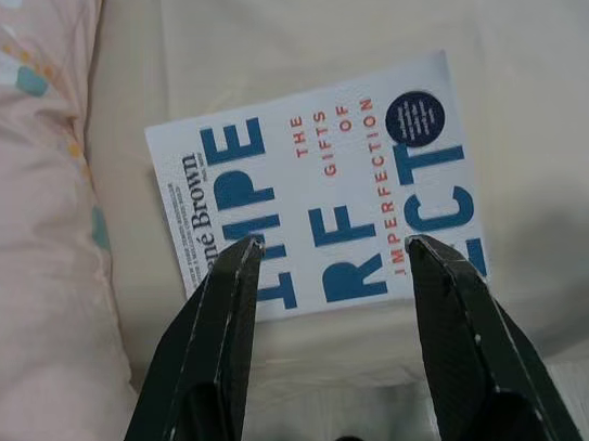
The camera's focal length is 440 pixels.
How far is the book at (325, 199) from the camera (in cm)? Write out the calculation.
Physical size ≈ 20.4 cm
Edges: (172, 240), (468, 162)
Size in the image = sqrt((468 - 172)^2 + (240 - 162)^2) = 306 px
Distance from the camera = focal length * physical size / size in the image = 440 * 20.4 / 306 = 29.3 cm
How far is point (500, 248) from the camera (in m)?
0.286
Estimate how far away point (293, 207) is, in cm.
29.5
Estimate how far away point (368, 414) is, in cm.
70.6
